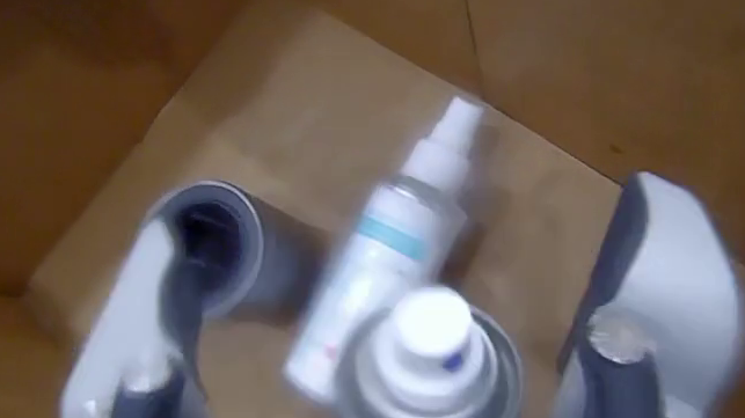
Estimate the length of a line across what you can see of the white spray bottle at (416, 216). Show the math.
True size ≈ 13.5 cm
Edges: (302, 392), (484, 113)
Size in pixels = sqrt((484 - 302)^2 + (392 - 113)^2) = 333 px
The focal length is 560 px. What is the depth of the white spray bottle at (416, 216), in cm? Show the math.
Distance from the camera = focal length * true size / size in pixels = 560 * 13.5 / 333 = 22.7 cm
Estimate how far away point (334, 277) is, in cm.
22.1
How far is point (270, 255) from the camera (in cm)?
20.2
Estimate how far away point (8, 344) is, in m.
0.25
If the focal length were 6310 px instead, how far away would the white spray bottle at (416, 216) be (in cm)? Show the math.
Distance from the camera = focal length * true size / size in pixels = 6310 * 13.5 / 333 = 255.8 cm
